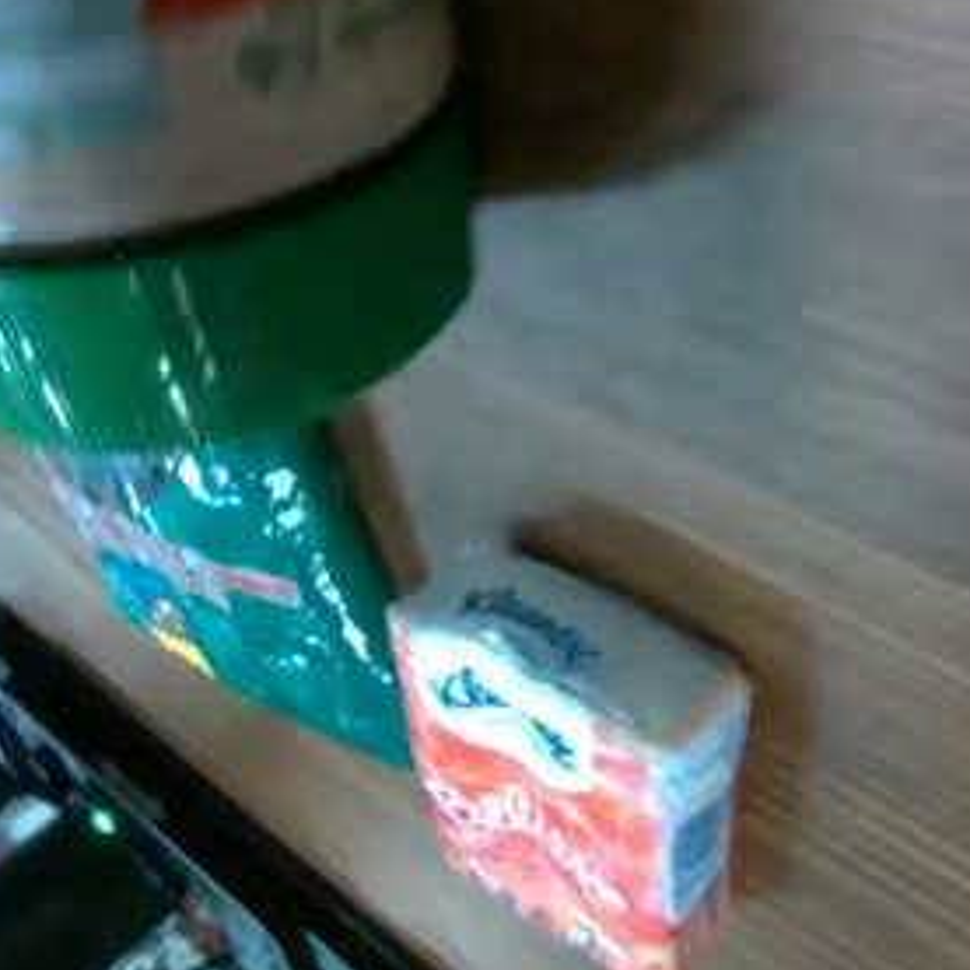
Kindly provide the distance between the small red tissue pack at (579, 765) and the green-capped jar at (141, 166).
About 10.6 centimeters
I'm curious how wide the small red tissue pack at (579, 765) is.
About 6.4 centimeters
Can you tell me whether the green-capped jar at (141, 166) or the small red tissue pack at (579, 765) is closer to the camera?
The green-capped jar
